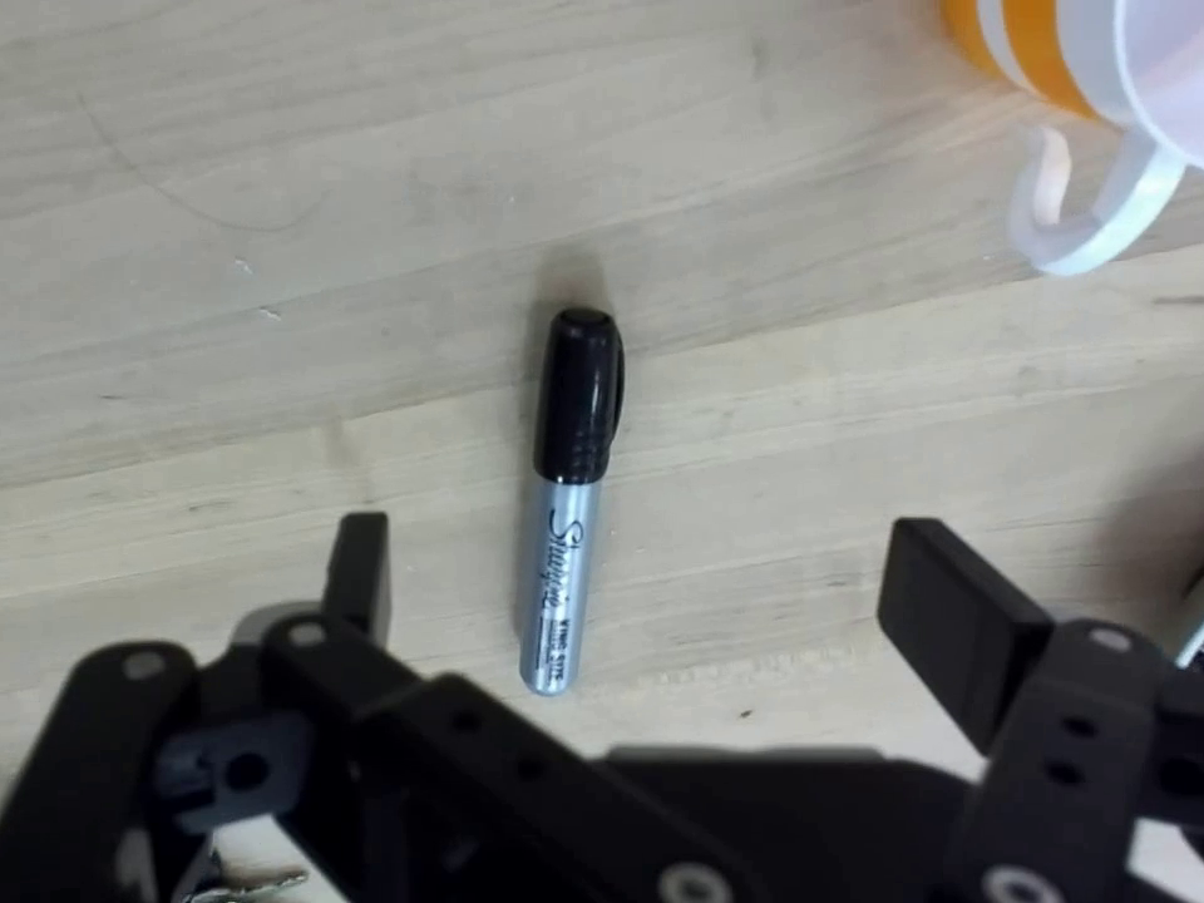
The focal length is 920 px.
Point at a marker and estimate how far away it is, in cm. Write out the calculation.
Pixel: (568, 513)
Edge pixels: (528, 497), (598, 505)
Size in pixels = √((598 − 528)² + (505 − 497)²) = 70 px
Actual size ≈ 2.2 cm
Depth = focal length × actual size ÷ size in pixels = 920 × 2.2 ÷ 70 = 28.9 cm
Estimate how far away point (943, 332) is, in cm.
27.3
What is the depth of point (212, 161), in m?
0.256
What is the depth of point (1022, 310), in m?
0.269
